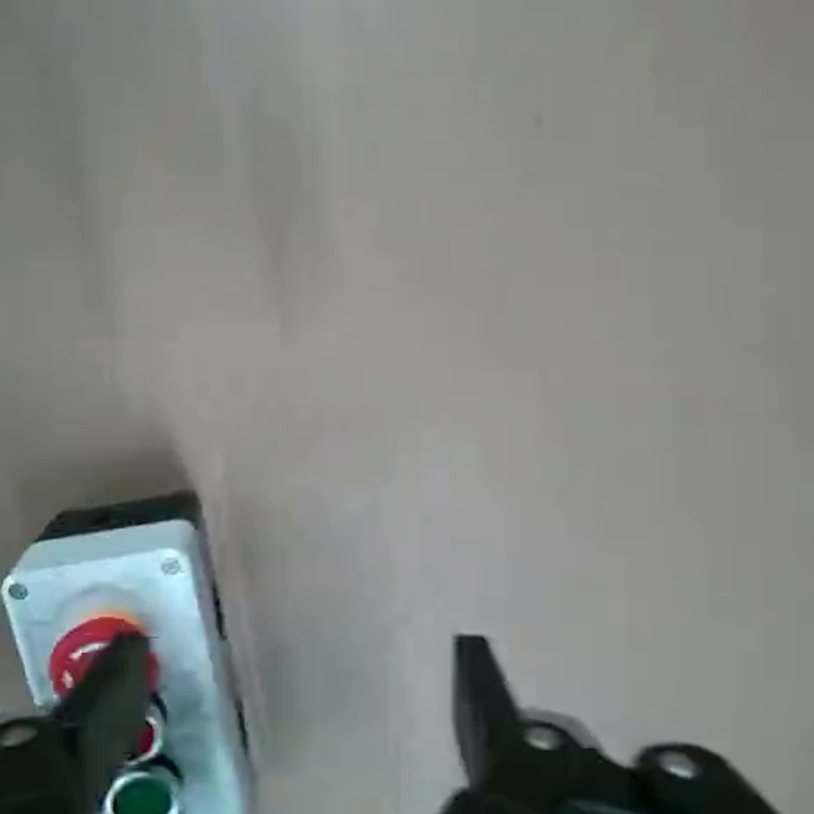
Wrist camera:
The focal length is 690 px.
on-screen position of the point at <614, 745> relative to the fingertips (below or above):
below
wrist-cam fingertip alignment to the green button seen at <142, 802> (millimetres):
73 left; 111 down
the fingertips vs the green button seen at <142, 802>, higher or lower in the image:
higher
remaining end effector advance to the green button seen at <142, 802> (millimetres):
104
